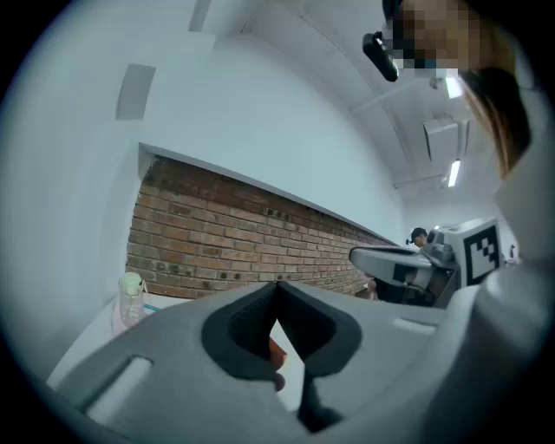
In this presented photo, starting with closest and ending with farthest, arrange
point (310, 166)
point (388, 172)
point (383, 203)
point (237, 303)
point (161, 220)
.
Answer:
point (237, 303) → point (161, 220) → point (310, 166) → point (383, 203) → point (388, 172)

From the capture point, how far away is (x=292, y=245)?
0.92 m

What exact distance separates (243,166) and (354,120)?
2.13 metres

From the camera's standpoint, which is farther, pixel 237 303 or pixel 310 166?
pixel 310 166

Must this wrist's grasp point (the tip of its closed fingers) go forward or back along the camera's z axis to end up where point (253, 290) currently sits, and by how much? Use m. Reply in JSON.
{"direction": "back", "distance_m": 0.021}

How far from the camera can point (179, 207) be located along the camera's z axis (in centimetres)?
55.6

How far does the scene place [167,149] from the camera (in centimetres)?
41.1

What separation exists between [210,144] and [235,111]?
0.27 metres

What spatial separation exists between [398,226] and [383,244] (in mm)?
1331

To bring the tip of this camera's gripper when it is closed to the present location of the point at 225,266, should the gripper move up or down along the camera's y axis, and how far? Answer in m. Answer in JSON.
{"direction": "down", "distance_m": 0.199}

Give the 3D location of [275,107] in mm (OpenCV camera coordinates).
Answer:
(-12, -776, 729)

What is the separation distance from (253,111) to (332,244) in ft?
4.09

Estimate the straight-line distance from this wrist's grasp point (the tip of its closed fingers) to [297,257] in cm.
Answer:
86.7

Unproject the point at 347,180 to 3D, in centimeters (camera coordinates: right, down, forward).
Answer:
(69.0, -39.1, 117.0)

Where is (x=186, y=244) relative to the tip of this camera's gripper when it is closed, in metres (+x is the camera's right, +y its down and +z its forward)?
(-0.458, 0.064, 0.456)

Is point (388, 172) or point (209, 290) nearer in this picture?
point (209, 290)

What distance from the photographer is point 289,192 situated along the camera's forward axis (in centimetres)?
74.9

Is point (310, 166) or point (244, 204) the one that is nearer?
point (244, 204)

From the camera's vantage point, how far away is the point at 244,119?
0.60 m

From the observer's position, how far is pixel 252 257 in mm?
753

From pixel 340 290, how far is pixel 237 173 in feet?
4.96

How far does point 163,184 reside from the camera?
1.686 ft

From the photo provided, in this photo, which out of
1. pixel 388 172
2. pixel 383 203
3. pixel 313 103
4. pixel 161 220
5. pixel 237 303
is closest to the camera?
pixel 237 303

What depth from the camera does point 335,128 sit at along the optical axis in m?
1.16

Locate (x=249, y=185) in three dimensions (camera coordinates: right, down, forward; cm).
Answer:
(-16.8, -21.4, 76.8)

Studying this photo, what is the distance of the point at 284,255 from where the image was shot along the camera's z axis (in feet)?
2.87

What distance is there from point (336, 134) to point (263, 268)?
144.0 centimetres
